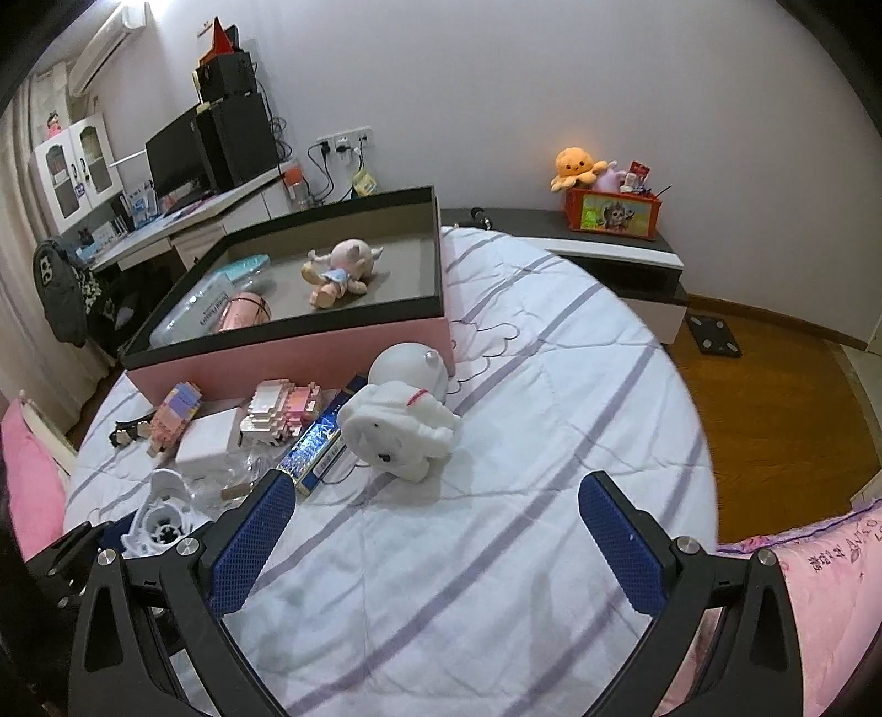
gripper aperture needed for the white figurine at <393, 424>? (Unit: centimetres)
approximately 4.5 centimeters
